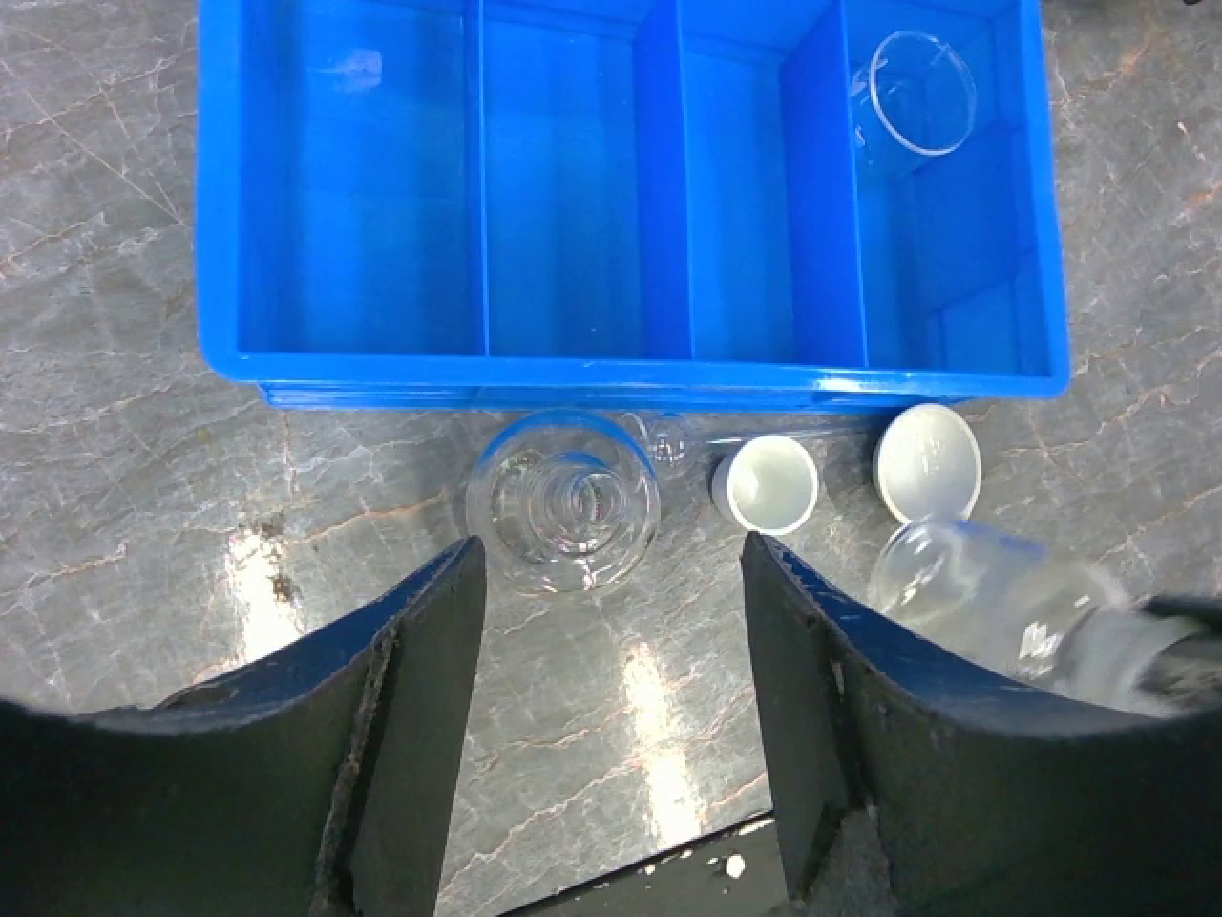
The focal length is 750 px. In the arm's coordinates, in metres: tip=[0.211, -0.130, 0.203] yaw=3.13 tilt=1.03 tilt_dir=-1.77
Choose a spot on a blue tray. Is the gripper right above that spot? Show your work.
Blue tray: at (344, 373)
Where the gripper would land: (506, 556)
Error right in the picture ≈ -0.059 m
Error up in the picture ≈ 0.058 m
Picture right, in the arm's axes = (cos(yaw), sin(yaw)) = (cos(3.13), sin(3.13)) = (-1.000, 0.012)
Picture up, in the arm's axes = (-sin(yaw), cos(yaw)) = (-0.012, -1.000)
Move = error right * picture right + error up * picture up = -0.059 * (-1.000, 0.012) + 0.058 * (-0.012, -1.000) = (0.058, -0.059) m
New position = tip + move = (0.211, -0.130) + (0.058, -0.059) = (0.269, -0.189) m
Distance to move = sqrt(0.058^2 + (-0.059)^2) = 0.083 m
Lined up (within 0.02 m)? 0.083 >= 0.02, so no
